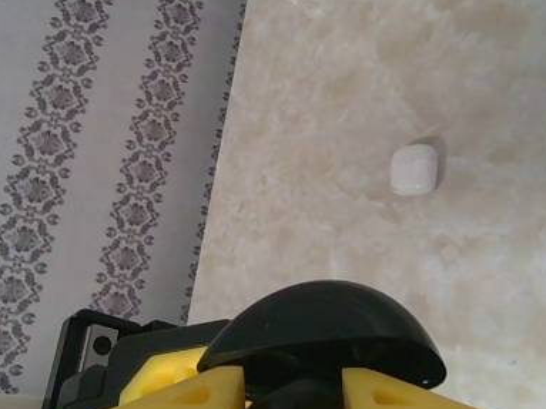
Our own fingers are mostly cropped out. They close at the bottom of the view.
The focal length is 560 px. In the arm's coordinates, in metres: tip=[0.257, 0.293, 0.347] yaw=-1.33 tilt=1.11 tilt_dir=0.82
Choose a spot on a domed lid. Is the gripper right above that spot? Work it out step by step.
Domed lid: pixel (327, 328)
Going straight down, the gripper lands at: (294, 395)
Gap right in the picture: about 0.007 m
Gap up in the picture: about 0.011 m
Picture right, in the arm's axes = (cos(yaw), sin(yaw)) = (cos(-1.33), sin(-1.33)) = (0.238, -0.971)
Picture up, in the arm's axes = (-sin(yaw), cos(yaw)) = (0.971, 0.238)
Move = gap right * picture right + gap up * picture up = 0.007 * (0.238, -0.971) + 0.011 * (0.971, 0.238) = (0.012, -0.004) m
Target = tip + move = (0.257, 0.293) + (0.012, -0.004) = (0.269, 0.289) m
Length of the move = sqrt(0.012^2 + (-0.004)^2) = 0.013 m
Lined up (within 0.02 m)? 0.013 < 0.02, so yes
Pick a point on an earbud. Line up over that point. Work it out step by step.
Earbud: pixel (414, 170)
Going straight down, the gripper lands at: (294, 395)
Gap right in the picture: about -0.185 m (measured in the arm's xy plane; from this camera angle, the point appears right of the landing spot)
Gap up in the picture: about 0.199 m
Picture right, in the arm's axes = (cos(yaw), sin(yaw)) = (cos(-1.33), sin(-1.33)) = (0.238, -0.971)
Picture up, in the arm's axes = (-sin(yaw), cos(yaw)) = (0.971, 0.238)
Move = gap right * picture right + gap up * picture up = -0.185 * (0.238, -0.971) + 0.199 * (0.971, 0.238) = (0.149, 0.227) m
Target = tip + move = (0.257, 0.293) + (0.149, 0.227) = (0.406, 0.520) m
Length of the move = sqrt(0.149^2 + 0.227^2) = 0.272 m
Lined up already (within 0.02 m)? 0.272 >= 0.02, so no
